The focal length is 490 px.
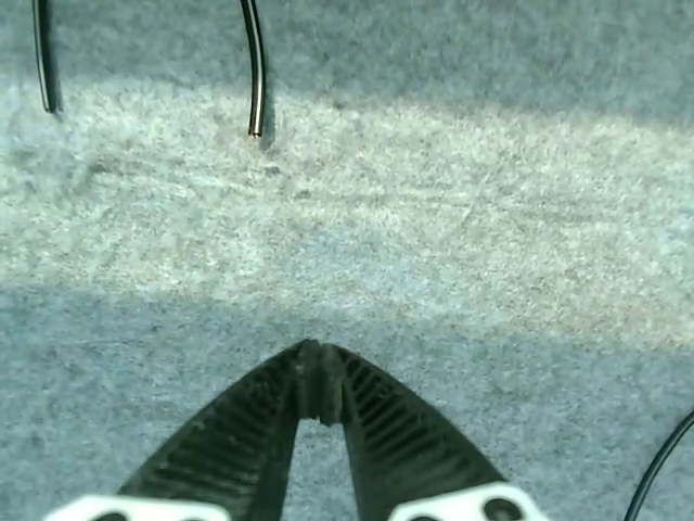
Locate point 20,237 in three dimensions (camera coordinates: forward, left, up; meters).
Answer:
(0.189, 0.131, 0.009)

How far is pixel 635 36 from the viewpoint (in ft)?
0.60

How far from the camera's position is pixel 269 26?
0.18 meters

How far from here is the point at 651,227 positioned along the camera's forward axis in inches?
7.48

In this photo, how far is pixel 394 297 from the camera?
0.19 meters

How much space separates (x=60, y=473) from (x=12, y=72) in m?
0.16

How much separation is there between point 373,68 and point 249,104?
0.159 ft

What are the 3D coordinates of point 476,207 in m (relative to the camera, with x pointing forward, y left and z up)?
(0.189, -0.045, 0.021)

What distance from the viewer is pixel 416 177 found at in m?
0.19

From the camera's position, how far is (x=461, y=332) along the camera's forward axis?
0.632 feet

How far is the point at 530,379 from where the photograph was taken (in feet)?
0.64

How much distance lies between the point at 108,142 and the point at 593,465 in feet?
0.75

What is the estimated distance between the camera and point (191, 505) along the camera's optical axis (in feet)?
0.25

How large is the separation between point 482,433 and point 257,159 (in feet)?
0.46

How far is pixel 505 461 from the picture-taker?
0.20 m

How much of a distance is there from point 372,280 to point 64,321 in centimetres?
12.1

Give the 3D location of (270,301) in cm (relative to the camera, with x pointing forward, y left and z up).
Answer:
(19.1, 3.5, -1.6)

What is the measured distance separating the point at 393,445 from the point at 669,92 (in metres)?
0.17
